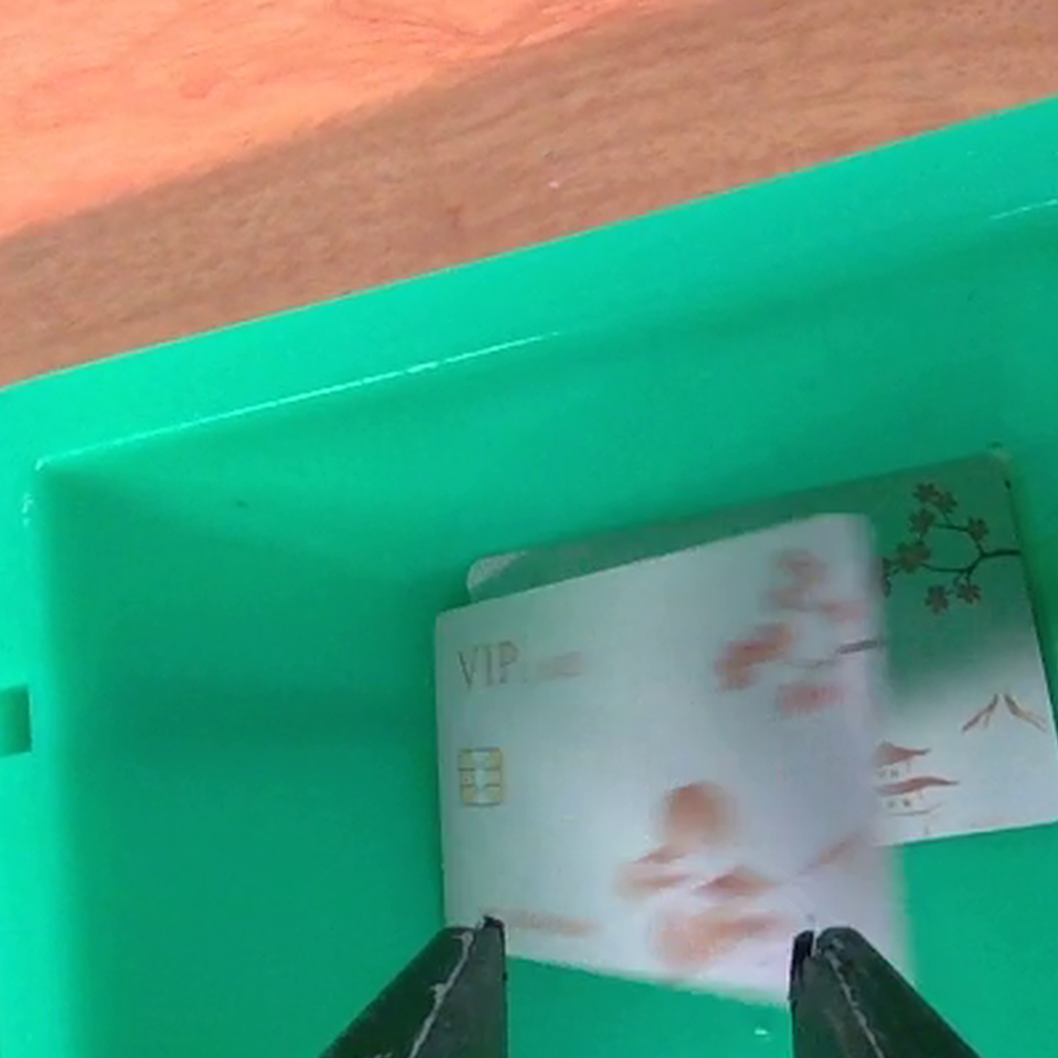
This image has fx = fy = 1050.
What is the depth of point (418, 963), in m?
0.084
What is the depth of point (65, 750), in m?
0.102
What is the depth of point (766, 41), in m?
0.173
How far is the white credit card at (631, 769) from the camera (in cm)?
16.5
